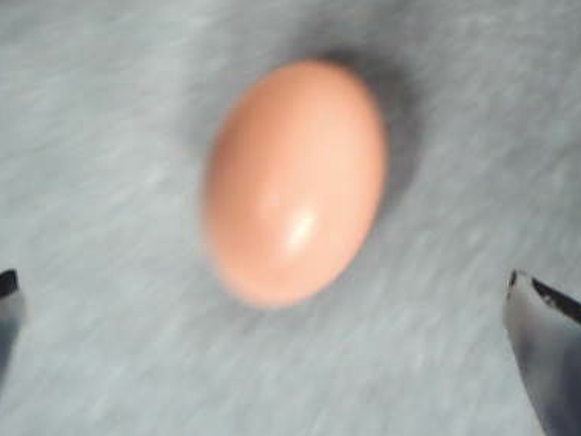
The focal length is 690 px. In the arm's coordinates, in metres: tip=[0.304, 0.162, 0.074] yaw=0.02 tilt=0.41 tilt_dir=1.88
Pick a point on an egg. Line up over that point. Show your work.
Egg: pixel (295, 176)
Where the gripper would land: (281, 267)
Gap right in the picture ≈ 0.003 m
Gap up in the picture ≈ 0.022 m
Picture right, in the arm's axes = (cos(yaw), sin(yaw)) = (cos(0.02), sin(0.02)) = (1.000, 0.020)
Picture up, in the arm's axes = (-sin(yaw), cos(yaw)) = (-0.020, 1.000)
Move = gap right × picture right + gap up × picture up = 0.003 × (1.000, 0.020) + 0.022 × (-0.020, 1.000) = (0.003, 0.022) m
Goal = tip + move = (0.304, 0.162) + (0.003, 0.022) = (0.307, 0.184) m
Length of the move = √(0.003² + 0.022²) = 0.022 m
Lined up to begin with (within 0.02 m)? 0.022 ≥ 0.02, so no
